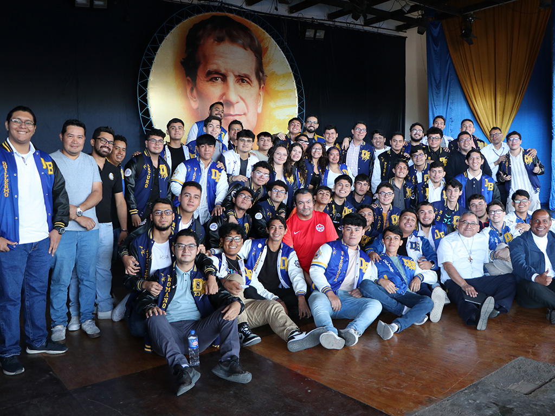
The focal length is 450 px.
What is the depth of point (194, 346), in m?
2.934
